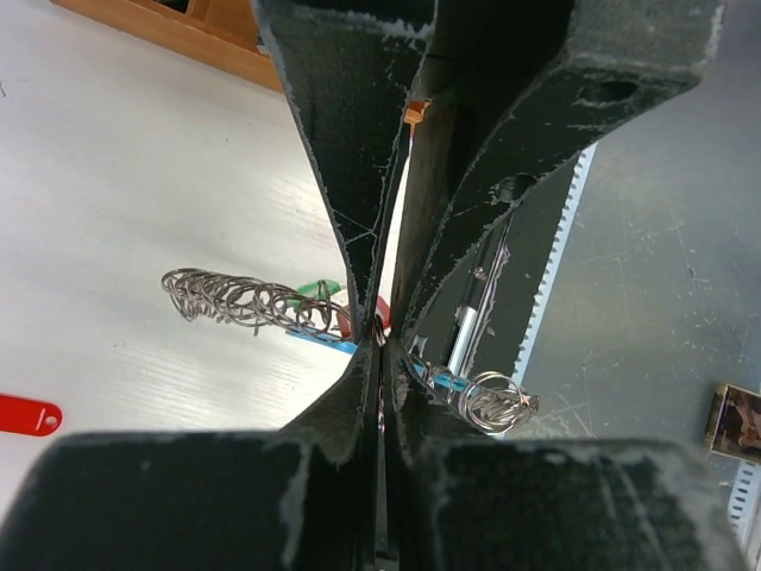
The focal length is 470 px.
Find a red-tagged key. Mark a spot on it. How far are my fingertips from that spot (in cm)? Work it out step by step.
Where the fingertips would meet: at (380, 344), depth ≈ 14.9 cm
Red-tagged key: at (30, 416), depth ≈ 30.3 cm
Ahead = object depth - fingertip depth = 30.3 - 14.9 = 15.4 cm
Right of the fingertips ≈ -23.4 cm
Down from the fingertips ≈ 6.8 cm
Distance = √(ahead² + right² + down²) = √(15.4² + (-23.4)² + 6.8²) = 28.8 cm
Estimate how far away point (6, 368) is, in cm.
30.0
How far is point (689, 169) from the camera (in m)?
0.495
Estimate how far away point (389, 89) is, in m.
0.062
